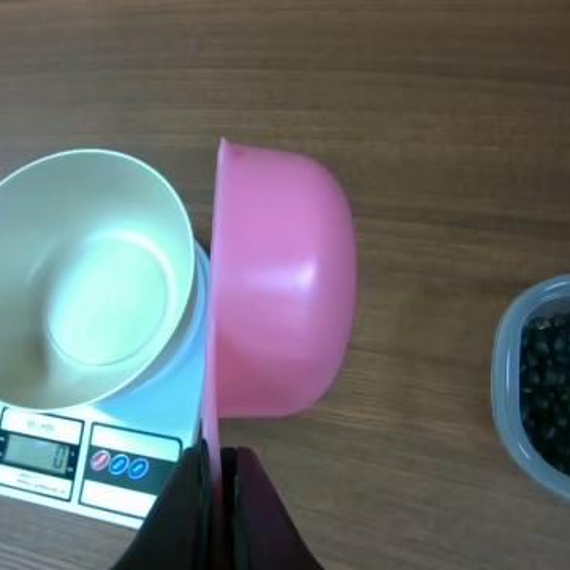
Ignoring sideways offset, the scale at (83, 459) is ahead of the fingertips along the gripper's axis by 199 millimetres.
From where the picture was taken, the display is about 362 millimetres away.
For the fingers to line up with the display, the hand should shift 128 millimetres to the left.
In this image, the scale at (83, 459) sits on the gripper's left.
